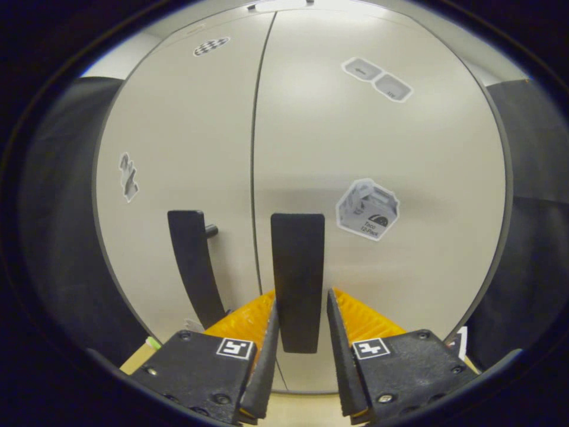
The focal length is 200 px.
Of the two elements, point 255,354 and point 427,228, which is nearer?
point 255,354

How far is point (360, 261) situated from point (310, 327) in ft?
0.24

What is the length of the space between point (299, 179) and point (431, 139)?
4.69 inches

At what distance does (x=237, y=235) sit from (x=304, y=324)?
0.10 meters

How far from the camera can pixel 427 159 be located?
11.6 cm

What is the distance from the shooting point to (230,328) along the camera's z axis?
8.9 cm

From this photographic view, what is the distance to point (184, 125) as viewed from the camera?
147 millimetres

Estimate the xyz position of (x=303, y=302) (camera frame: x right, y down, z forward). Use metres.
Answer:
(0.012, 0.071, 0.120)

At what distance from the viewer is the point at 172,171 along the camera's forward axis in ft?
0.52

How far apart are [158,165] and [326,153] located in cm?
16.4

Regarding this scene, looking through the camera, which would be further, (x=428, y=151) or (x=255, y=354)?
(x=428, y=151)

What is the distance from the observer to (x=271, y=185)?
14.3 cm

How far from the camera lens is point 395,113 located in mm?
114

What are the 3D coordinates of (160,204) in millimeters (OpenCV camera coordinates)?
(-129, -11, 167)

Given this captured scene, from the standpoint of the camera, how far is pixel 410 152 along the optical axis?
0.387 ft

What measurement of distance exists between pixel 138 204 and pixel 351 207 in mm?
223

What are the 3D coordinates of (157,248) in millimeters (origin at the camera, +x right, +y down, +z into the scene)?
(-146, 43, 179)

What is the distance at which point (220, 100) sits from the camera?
13.7 centimetres

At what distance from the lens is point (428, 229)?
126 mm

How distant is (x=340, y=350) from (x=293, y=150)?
146mm
